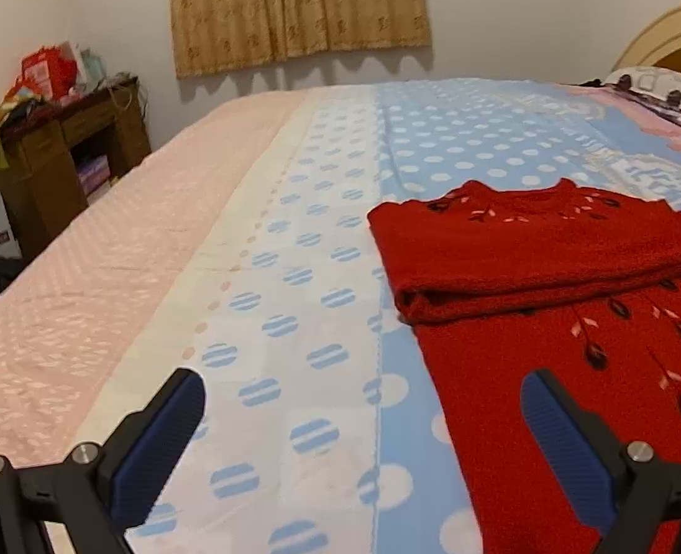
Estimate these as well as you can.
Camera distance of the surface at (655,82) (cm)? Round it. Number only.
83
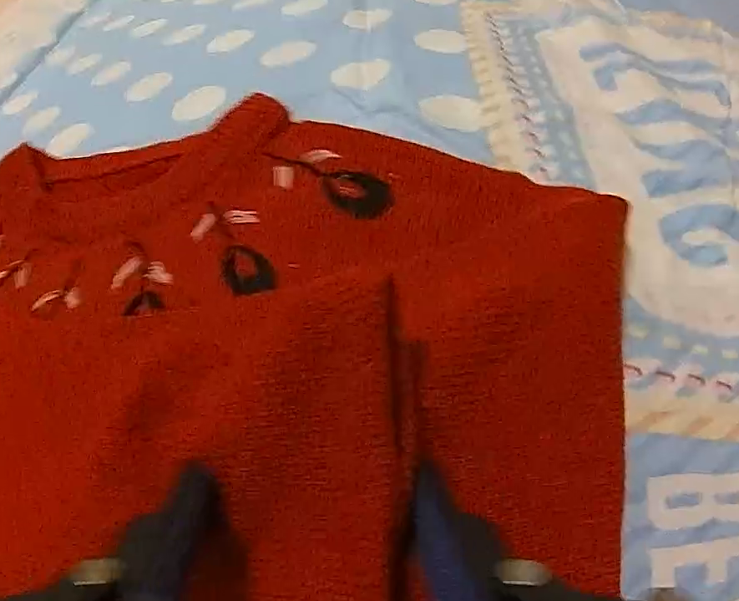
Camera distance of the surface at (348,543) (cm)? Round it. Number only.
10
